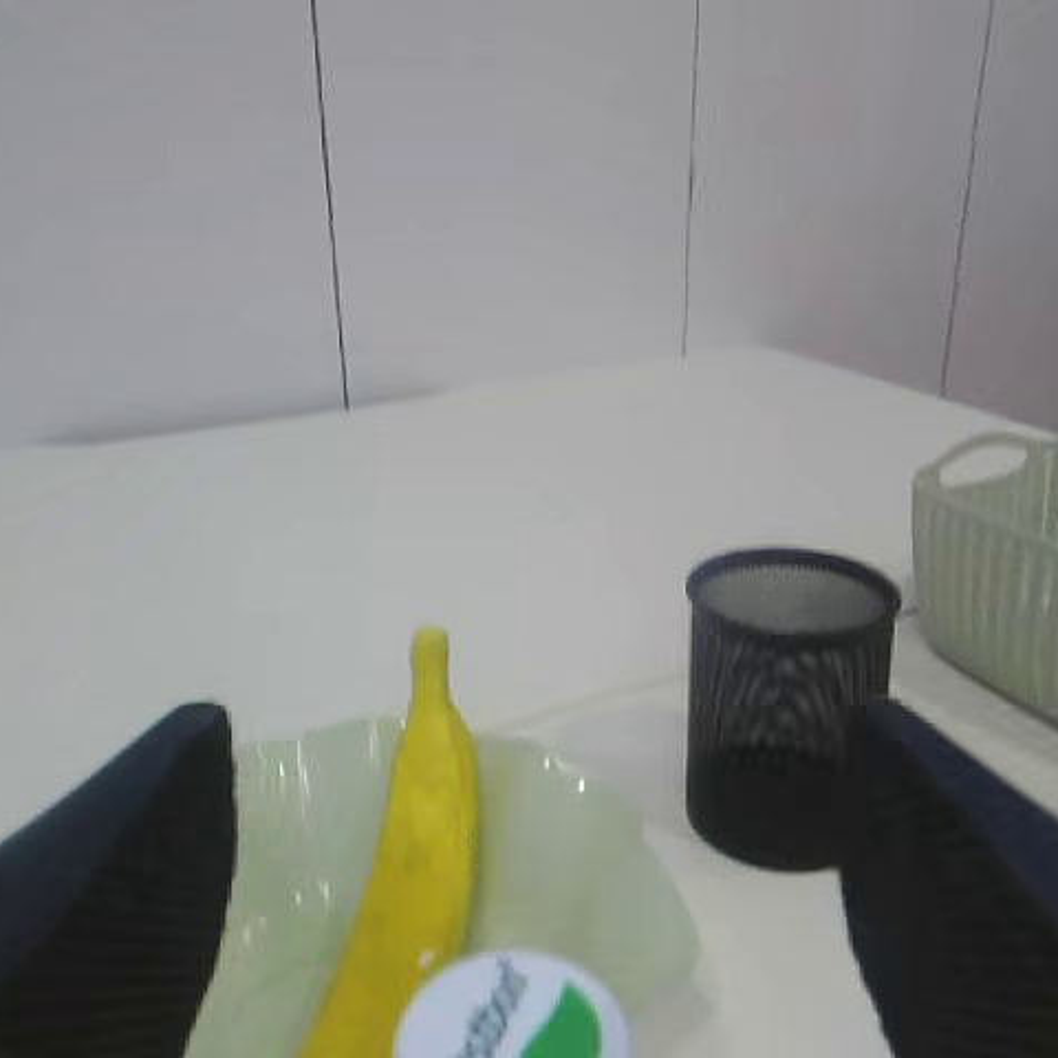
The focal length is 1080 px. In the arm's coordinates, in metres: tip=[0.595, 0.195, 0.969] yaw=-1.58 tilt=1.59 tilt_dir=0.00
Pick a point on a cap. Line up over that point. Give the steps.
Cap: pixel (510, 1010)
Spot straight below the gripper: below the picture
Gap right in the picture ≈ -0.002 m
Gap up in the picture ≈ 0.013 m
Picture right, in the arm's axes = (cos(yaw), sin(yaw)) = (cos(-1.58), sin(-1.58)) = (-0.009, -1.000)
Picture up, in the arm's axes = (-sin(yaw), cos(yaw)) = (1.000, -0.009)
Move = gap right × picture right + gap up × picture up = -0.002 × (-0.009, -1.000) + 0.013 × (1.000, -0.009) = (0.013, 0.002) m
Target = tip + move = (0.595, 0.195) + (0.013, 0.002) = (0.608, 0.197) m
Distance to move = √(0.013² + 0.002²) = 0.013 m
Lined up already (within 0.02 m)? 0.013 < 0.02, so yes
